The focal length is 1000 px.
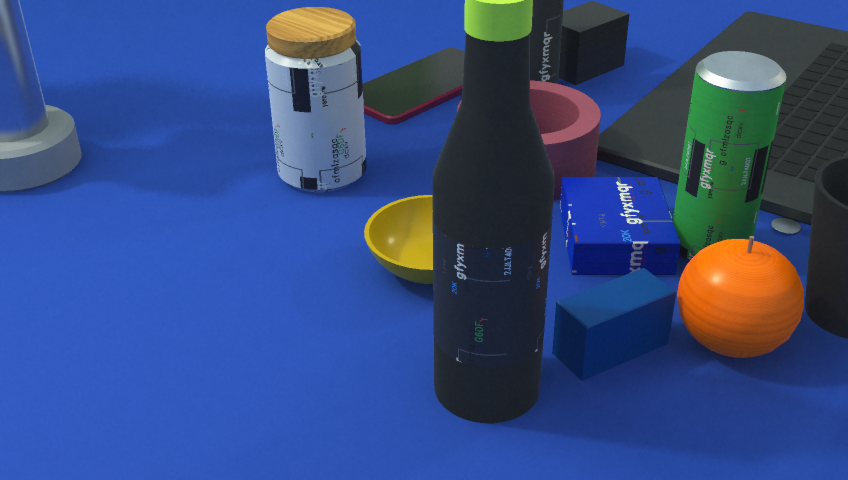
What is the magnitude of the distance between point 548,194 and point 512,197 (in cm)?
2.3

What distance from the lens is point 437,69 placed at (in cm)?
90.5

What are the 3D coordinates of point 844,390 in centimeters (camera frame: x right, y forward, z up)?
(23.6, 55.8, -8.4)

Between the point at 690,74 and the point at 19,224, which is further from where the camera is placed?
the point at 690,74

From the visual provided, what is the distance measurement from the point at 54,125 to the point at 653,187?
0.452 metres

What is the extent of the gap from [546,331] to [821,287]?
0.164m

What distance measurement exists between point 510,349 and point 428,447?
0.069 meters

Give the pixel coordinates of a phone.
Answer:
(415, 87)

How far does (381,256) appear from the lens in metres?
0.625

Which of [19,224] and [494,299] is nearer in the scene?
[494,299]

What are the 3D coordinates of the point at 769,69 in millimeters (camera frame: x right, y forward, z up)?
(207, 596, 102)

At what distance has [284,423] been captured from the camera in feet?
1.778

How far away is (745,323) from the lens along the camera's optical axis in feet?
1.789

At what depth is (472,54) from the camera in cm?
44.3

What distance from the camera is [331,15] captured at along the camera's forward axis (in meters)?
0.708

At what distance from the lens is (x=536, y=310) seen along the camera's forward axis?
510 mm

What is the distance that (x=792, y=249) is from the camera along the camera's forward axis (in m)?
0.674

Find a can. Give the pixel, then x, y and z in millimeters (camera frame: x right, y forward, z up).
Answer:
(726,148), at (184, 604, 56)

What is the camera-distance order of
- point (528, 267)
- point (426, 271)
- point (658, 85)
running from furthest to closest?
point (658, 85) → point (426, 271) → point (528, 267)
